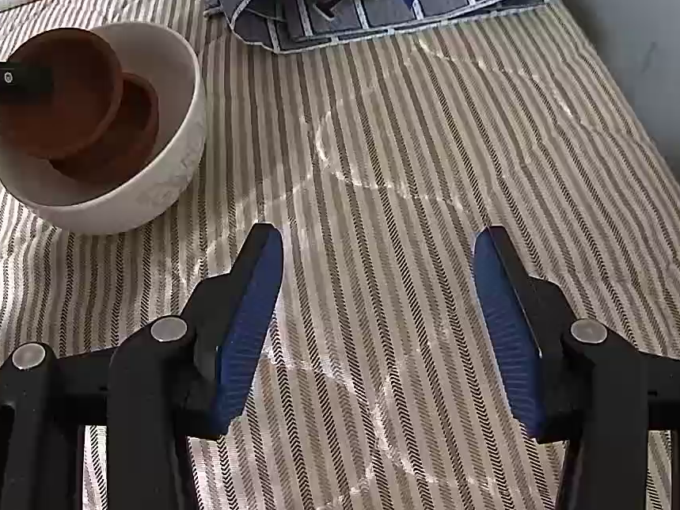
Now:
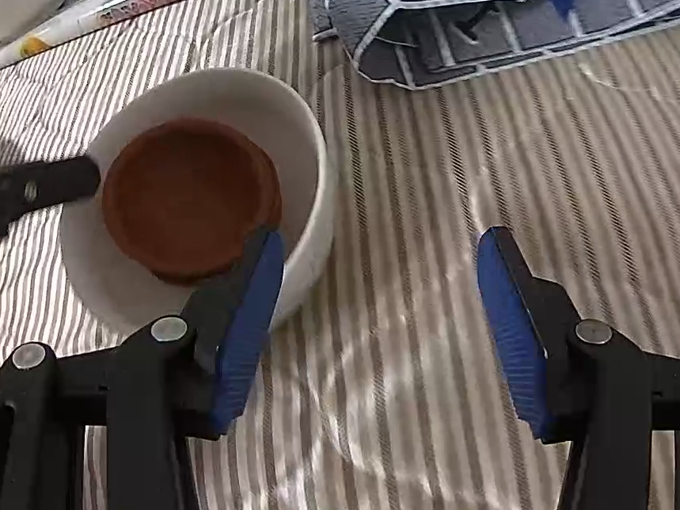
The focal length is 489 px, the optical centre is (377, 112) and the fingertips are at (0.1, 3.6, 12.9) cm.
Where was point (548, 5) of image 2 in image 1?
out of view
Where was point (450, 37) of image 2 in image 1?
[310, 14]
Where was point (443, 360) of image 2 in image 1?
[289, 254]
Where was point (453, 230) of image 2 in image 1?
[300, 156]
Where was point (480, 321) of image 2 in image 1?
[317, 223]
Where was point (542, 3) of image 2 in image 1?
out of view
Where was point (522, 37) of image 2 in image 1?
[371, 17]
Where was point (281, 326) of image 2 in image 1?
[159, 226]
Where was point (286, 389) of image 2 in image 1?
[161, 278]
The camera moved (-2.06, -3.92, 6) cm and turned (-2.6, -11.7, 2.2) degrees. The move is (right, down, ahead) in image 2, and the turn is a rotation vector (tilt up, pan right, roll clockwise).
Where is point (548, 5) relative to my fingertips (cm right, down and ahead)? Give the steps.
In image 1: out of view, so can't triangulate
Estimated depth ≈ 26.6 cm
Right of the camera ≈ 9.9 cm
Down from the camera ≈ -6.2 cm
From the fingertips = (right, down, depth) - fingertips = (9.9, -6.2, 26.6) - (0.1, 3.6, 12.9) = (9.8, -9.8, 13.7) cm
Is that point where the fingertips would close? no
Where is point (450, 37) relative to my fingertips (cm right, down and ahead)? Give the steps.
In image 1: (310, 14)
Lens distortion: small
Corrected for the turn = (310, 14) rotated by (2.6, 11.7, -2.2) degrees = (406, -8)
Shift in y = -8 - 37 = -45 px
Pixels from centre = -8 - 112 = -120 px
Depth = (focal length * move down - pixels from centre * move ahead) / shift = (489 * (-3.92) - (-120) * 6) / (-45) = (-1916.88 - (-720)) / (-45) = -1196.88 / (-45) = 26.6 cm
Right of the camera = (x - centre x) * depth / focal length = (450 - 377) * 26.6 / 489 = 4.0 cm
Down from the camera = (y - centre y) * depth / focal length = (37 - 112) * 26.6 / 489 = -4.1 cm
From the fingertips = (right, down, depth) - fingertips = (4.0, -4.1, 26.6) - (0.1, 3.6, 12.9) = (3.9, -7.7, 13.7) cm
Is that point where the fingertips would close? no
